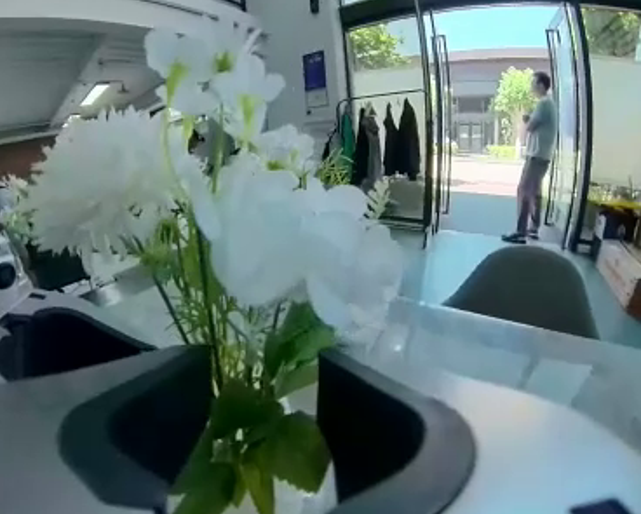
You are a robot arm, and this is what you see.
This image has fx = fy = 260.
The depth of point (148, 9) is 57.0 in.
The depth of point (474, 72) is 93.6 in.
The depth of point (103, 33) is 56.1 in.
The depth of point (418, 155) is 108.3 in.
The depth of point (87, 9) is 39.9 in.
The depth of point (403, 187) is 122.8 in.
